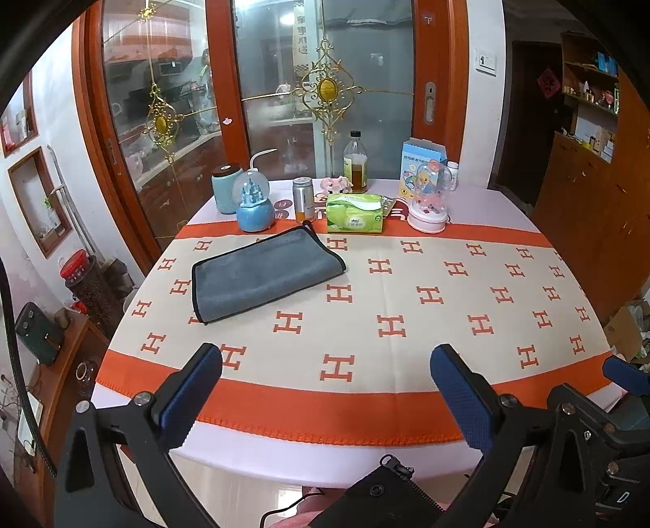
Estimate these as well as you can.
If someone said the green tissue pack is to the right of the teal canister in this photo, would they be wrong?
no
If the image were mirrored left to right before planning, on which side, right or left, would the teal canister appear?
right
